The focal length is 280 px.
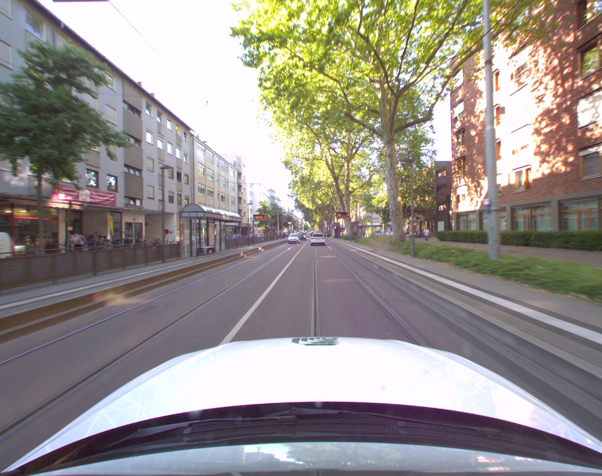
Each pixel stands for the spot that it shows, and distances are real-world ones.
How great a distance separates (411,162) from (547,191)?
13.7 meters

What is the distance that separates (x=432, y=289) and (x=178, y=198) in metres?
35.0

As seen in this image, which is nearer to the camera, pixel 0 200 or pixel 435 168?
pixel 0 200

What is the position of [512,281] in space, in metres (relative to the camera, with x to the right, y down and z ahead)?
(4.85, 0.98, 6.35)

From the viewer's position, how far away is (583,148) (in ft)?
53.3

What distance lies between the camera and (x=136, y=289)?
25.2 feet

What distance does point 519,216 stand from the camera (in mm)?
22674

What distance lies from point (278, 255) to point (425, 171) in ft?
126

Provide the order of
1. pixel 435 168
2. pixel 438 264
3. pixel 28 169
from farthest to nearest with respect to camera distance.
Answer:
pixel 435 168 > pixel 28 169 > pixel 438 264

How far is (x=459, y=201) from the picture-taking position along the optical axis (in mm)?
31296

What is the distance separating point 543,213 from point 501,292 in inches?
812

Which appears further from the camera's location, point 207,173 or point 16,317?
point 207,173

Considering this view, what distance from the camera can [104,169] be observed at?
2262 centimetres

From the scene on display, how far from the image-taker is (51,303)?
5.46 meters

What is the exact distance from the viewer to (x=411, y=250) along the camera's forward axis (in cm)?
1380

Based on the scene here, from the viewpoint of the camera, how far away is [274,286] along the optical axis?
8083mm

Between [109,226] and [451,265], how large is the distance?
23.9 metres

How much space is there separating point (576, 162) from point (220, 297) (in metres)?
22.3

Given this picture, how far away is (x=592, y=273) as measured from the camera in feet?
18.5

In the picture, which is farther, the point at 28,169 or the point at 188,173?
the point at 188,173

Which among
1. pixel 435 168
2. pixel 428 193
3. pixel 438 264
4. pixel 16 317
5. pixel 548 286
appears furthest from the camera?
pixel 435 168

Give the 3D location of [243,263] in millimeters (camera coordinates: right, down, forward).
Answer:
(-2945, 1312, 14761)

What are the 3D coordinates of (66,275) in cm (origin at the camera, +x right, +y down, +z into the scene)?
(-684, 107, 853)
